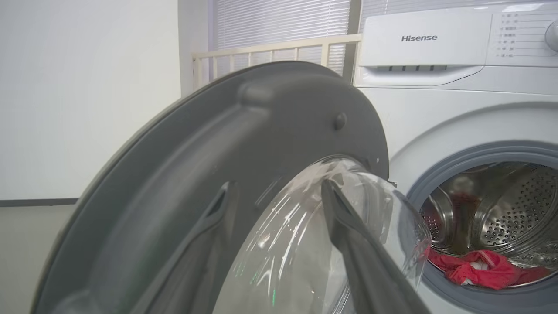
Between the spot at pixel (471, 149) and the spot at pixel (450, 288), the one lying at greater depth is the spot at pixel (450, 288).
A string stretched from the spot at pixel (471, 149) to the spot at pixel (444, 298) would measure 0.290 m.
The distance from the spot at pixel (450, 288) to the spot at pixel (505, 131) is 0.316 m.
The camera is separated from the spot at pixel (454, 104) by 0.333 m.
